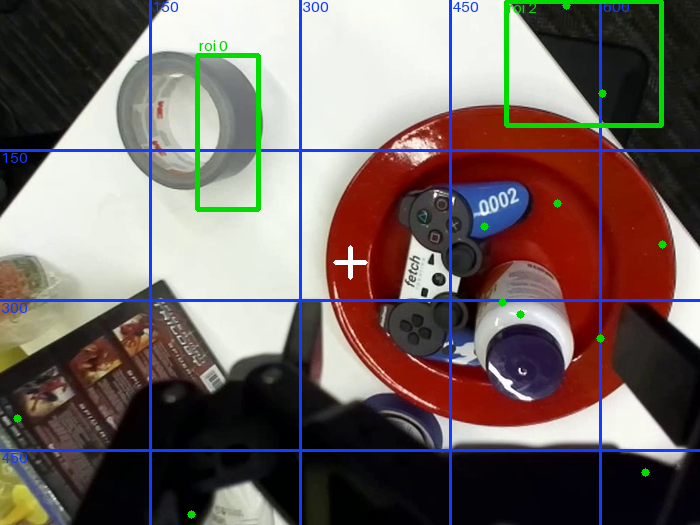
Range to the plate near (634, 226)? Approximately 384 millimetres.
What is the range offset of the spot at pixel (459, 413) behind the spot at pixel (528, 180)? Approximately 62 millimetres.
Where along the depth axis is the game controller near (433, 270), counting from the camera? Approximately 406 millimetres.
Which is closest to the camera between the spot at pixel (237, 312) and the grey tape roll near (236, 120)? The grey tape roll near (236, 120).
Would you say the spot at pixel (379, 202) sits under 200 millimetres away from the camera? No.
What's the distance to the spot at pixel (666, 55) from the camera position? Approximately 1029 millimetres.
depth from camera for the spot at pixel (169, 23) Approximately 445 millimetres.
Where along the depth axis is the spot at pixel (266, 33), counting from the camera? Approximately 426 millimetres.
